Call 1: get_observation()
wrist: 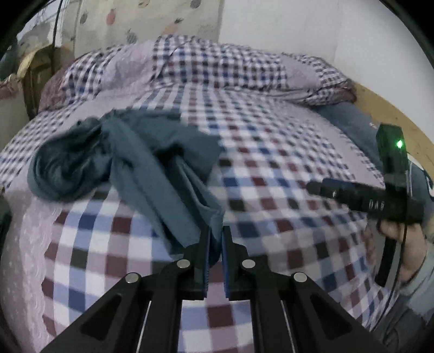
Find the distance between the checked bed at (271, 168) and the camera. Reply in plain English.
The camera sees the checked bed at (271, 168) at a depth of 30.9 centimetres.

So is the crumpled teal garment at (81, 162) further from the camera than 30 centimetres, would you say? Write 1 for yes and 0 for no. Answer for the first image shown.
0

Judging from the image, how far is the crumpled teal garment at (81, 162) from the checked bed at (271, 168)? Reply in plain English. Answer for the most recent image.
Straight-line distance, the crumpled teal garment at (81, 162) to the checked bed at (271, 168): 34.0 centimetres.

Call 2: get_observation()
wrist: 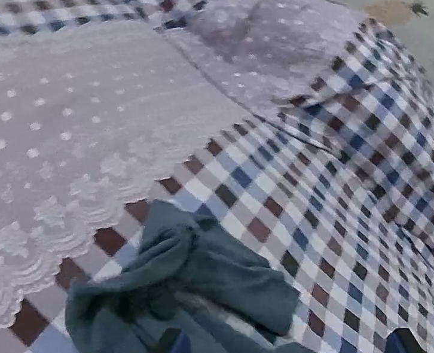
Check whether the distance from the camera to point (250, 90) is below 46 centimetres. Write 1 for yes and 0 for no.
0

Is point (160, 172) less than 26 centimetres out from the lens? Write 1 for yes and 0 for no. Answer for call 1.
1

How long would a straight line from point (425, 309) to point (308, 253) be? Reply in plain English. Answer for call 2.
The Euclidean distance from point (425, 309) to point (308, 253) measures 26.7 centimetres.

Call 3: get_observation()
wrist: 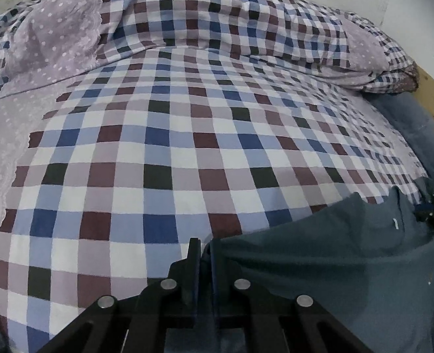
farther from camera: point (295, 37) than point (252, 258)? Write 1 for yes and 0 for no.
1

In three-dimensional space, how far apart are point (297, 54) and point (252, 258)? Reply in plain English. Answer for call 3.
The distance from point (297, 54) to point (252, 258) is 52.0 centimetres.

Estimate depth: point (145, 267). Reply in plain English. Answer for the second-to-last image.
Point (145, 267) sits 21.6 centimetres from the camera.

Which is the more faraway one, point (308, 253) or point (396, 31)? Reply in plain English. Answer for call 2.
Of point (308, 253) and point (396, 31), the one sitting further away is point (396, 31).

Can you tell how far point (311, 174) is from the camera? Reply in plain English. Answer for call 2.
Point (311, 174) has a depth from the camera of 57.4 centimetres.

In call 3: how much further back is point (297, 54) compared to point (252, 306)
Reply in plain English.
Behind point (252, 306), at a greater camera distance, sits point (297, 54), by 36.5 centimetres.

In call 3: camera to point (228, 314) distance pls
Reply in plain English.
From where the picture was taken, point (228, 314) is about 6.4 centimetres away.

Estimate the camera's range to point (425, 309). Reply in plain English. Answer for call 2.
The photo places point (425, 309) at a depth of 49.2 centimetres.

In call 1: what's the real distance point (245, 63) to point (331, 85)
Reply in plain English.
Going straight from point (245, 63) to point (331, 85) covers 57.6 centimetres.

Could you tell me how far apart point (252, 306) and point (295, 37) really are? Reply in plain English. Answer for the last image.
As the crow flies, point (252, 306) to point (295, 37) is 55.2 centimetres.

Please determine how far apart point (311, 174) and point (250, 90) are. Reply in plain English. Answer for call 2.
Measured in 3D, the distance from point (311, 174) to point (250, 90) is 17.6 centimetres.

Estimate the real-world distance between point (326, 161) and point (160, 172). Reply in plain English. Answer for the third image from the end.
Point (326, 161) and point (160, 172) sit about 45.0 centimetres from each other.

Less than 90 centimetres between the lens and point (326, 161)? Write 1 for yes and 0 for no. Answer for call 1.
1

